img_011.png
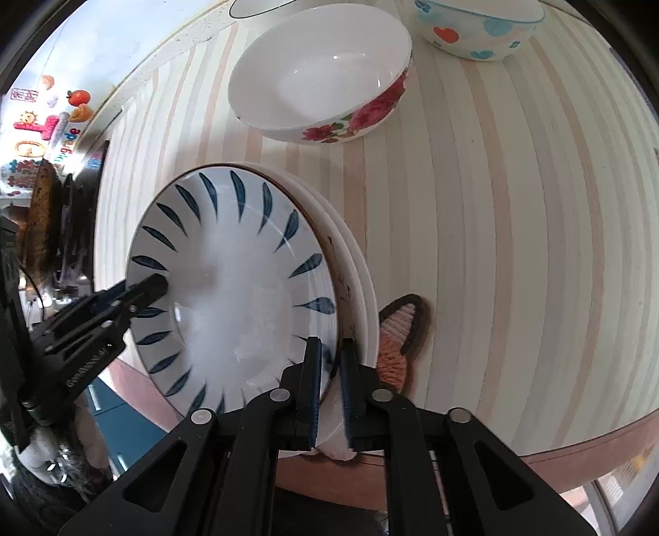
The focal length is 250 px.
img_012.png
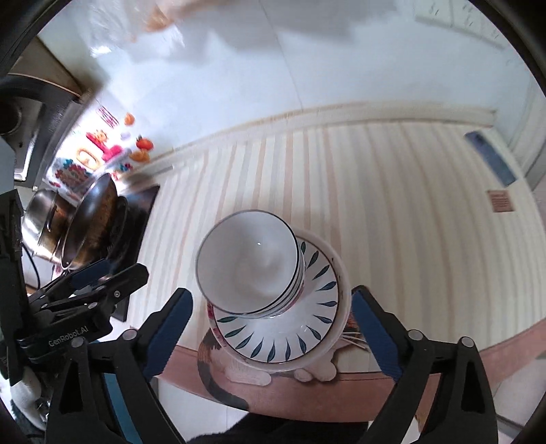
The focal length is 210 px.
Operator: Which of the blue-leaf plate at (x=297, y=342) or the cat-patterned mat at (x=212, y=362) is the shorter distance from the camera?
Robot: The blue-leaf plate
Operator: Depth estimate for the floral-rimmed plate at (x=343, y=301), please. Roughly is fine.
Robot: 0.23 m
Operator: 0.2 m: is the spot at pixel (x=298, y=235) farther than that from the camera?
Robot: Yes
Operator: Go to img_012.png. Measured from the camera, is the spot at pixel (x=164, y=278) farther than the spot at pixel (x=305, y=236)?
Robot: Yes
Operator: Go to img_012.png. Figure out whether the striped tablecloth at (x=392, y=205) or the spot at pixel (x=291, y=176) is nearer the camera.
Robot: The striped tablecloth at (x=392, y=205)
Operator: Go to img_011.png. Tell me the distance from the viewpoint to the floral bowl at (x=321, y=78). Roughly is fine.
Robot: 0.15 m
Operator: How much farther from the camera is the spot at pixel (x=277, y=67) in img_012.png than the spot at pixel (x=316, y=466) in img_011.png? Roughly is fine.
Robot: 0.12 m
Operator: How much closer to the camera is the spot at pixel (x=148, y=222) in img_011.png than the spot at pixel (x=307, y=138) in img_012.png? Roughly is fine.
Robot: 0.26 m
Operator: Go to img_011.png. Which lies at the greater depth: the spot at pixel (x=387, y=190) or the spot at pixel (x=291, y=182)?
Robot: The spot at pixel (x=387, y=190)
